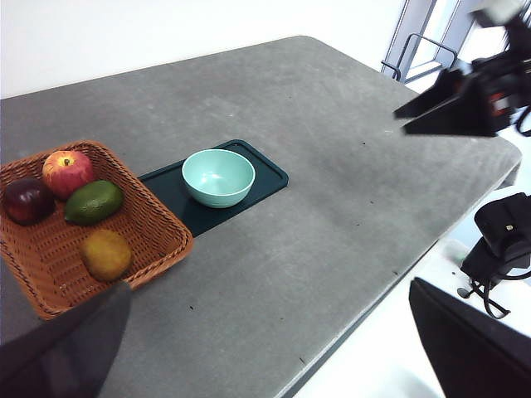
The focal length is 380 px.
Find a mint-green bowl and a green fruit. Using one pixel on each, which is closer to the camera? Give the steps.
Mint-green bowl: at (218, 176), depth ≈ 68.0 cm
Green fruit: at (98, 198), depth ≈ 54.3 cm
Compare the depths: 54.3 < 68.0
Closer to the camera: green fruit
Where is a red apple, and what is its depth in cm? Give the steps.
Pixel: (67, 169)
Opposite edges: (54, 152), (78, 187)
Size in the image = √((78 − 54)² + (187 − 152)²) = 42 px
Physical size ≈ 6.4 cm
Depth = focal length × physical size / size in the image = 380 × 6.4 / 42 = 57.9 cm
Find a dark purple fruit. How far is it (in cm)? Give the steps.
Pixel: (28, 199)
Opposite edges: (18, 180), (38, 221)
Size in the image = √((38 − 18)² + (221 − 180)²) = 46 px
Physical size ≈ 6.3 cm
Depth = focal length × physical size / size in the image = 380 × 6.3 / 46 = 52.0 cm
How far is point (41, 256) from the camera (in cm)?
51.3
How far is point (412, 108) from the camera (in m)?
0.505
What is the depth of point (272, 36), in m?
1.222
